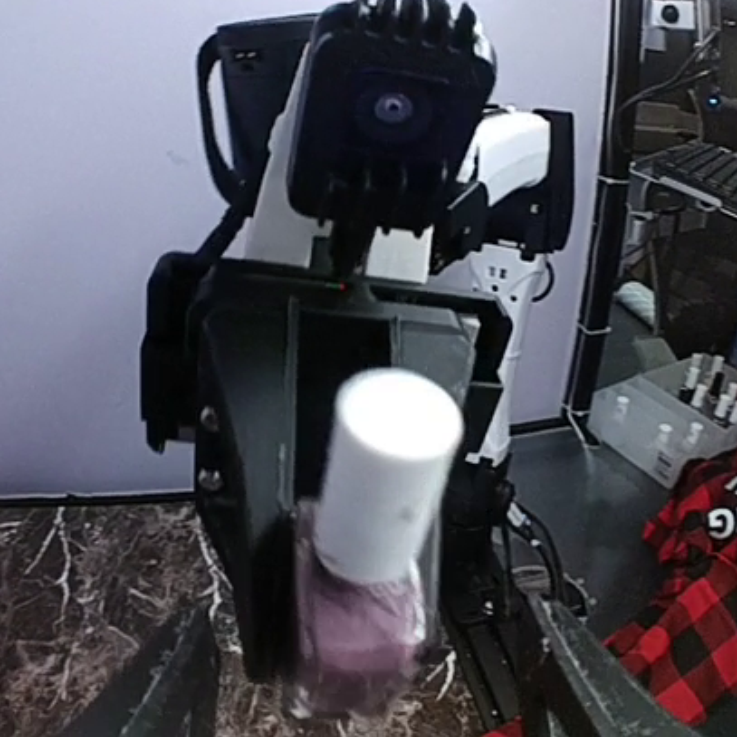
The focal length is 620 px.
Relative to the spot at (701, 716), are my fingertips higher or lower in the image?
higher
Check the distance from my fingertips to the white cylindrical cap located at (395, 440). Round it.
4 centimetres
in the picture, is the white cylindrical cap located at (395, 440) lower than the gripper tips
no
